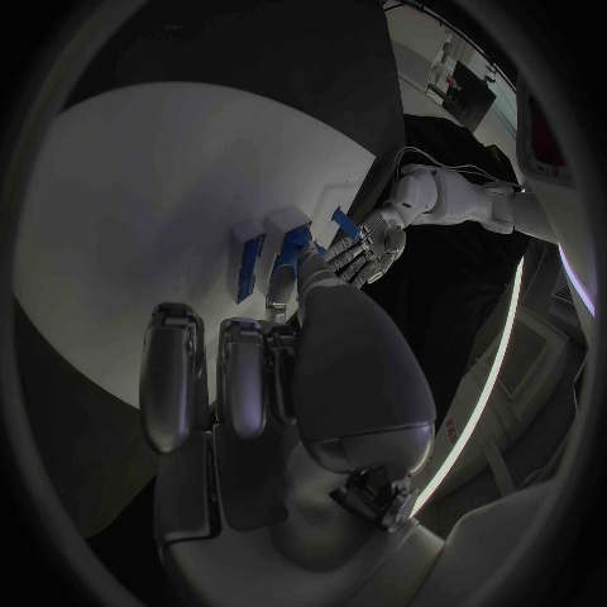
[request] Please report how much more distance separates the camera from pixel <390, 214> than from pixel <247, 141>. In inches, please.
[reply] 9.8
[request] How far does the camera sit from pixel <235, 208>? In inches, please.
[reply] 3.4
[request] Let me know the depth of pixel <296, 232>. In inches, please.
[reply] 4.8
